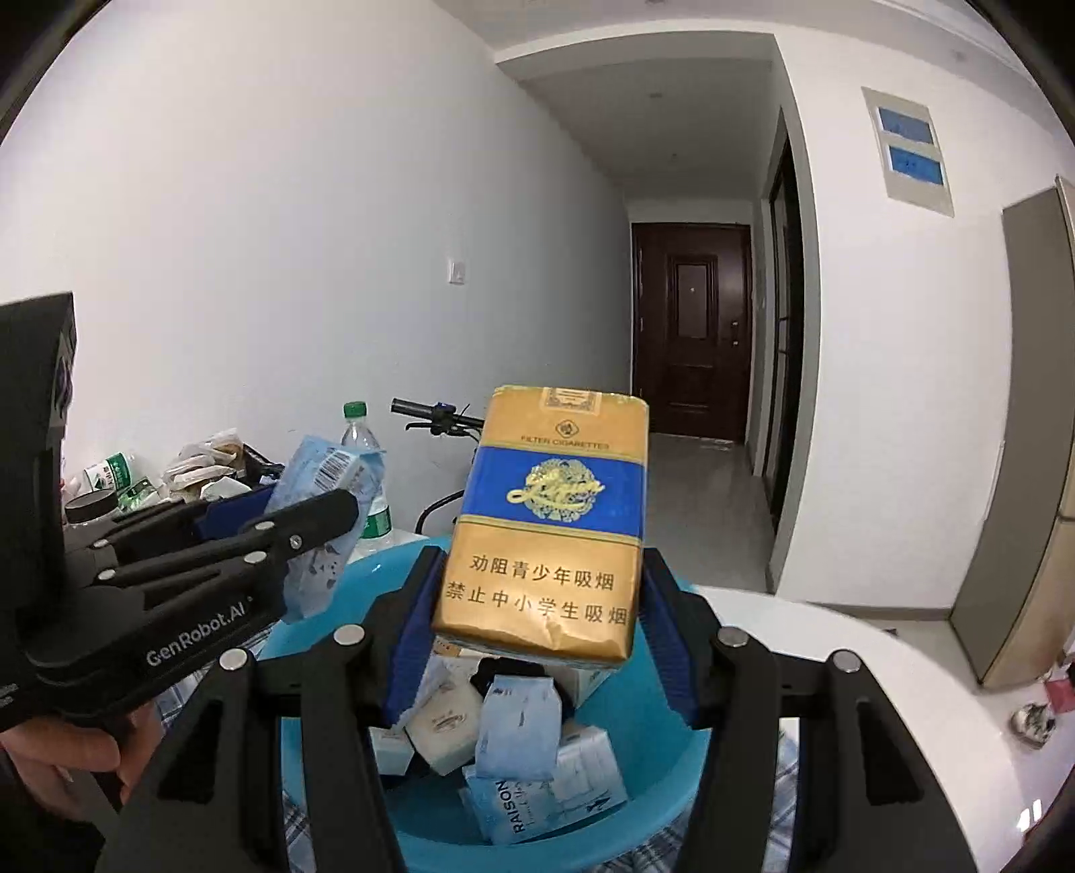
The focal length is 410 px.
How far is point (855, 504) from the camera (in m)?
1.089
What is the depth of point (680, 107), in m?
1.623
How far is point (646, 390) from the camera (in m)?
3.948
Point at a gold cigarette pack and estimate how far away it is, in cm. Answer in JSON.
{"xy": [548, 524], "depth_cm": 10.6}
